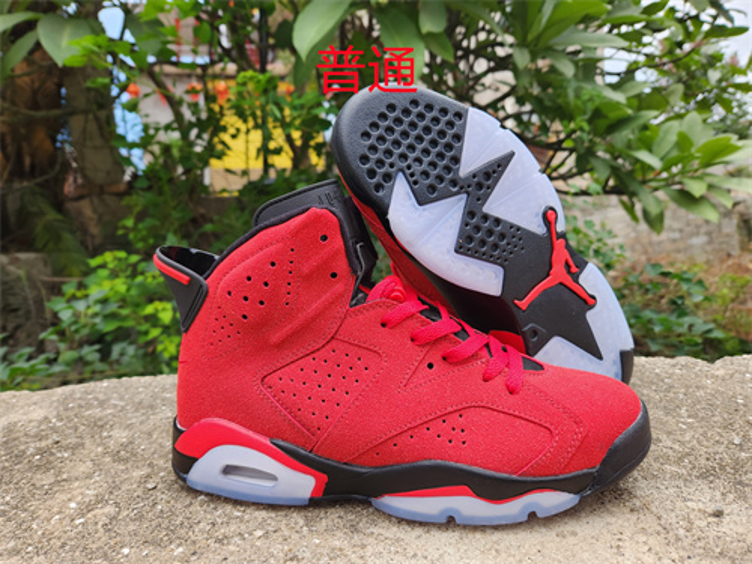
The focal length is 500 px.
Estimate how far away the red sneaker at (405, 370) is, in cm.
31.1
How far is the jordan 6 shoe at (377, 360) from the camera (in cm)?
31.1
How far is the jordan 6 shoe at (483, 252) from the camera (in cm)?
45.5
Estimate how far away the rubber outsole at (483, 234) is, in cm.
45.5
